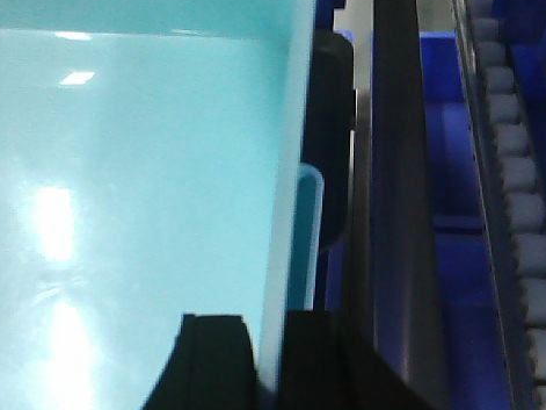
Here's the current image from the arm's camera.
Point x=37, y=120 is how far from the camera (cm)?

~21.7 cm

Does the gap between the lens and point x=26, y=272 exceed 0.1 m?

Yes

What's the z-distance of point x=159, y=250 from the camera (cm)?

~20.3 cm

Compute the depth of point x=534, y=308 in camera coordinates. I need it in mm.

~374 mm

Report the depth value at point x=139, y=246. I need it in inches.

~8.0 in

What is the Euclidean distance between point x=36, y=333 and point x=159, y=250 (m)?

~0.051 m

